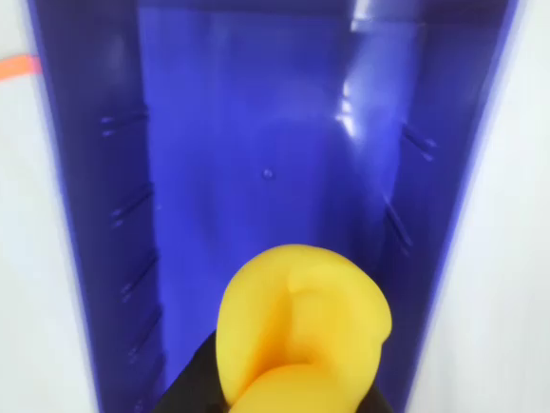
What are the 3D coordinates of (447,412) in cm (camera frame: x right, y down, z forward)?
(9.3, 11.1, 17.7)

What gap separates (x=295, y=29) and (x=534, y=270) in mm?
159

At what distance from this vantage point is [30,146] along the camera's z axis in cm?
17.7

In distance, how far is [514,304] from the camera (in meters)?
0.170

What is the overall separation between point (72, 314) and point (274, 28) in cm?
19.1

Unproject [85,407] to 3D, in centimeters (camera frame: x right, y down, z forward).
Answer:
(-12.2, 12.9, 19.4)

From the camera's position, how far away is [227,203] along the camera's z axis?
0.162 metres

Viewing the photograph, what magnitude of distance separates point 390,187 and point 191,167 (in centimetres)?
9.2

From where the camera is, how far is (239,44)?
14.7 centimetres

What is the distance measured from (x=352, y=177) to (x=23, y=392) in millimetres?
245

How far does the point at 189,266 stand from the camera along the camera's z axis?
6.62 inches

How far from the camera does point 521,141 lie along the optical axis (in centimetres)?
16.2

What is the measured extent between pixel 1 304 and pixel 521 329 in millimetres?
296

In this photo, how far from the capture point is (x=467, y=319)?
17.3 centimetres

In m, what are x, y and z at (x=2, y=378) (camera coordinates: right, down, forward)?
(-0.180, 0.113, 0.196)

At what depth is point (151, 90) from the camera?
149 millimetres

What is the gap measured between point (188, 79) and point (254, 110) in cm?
3.2

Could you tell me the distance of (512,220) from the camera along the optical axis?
0.166 m
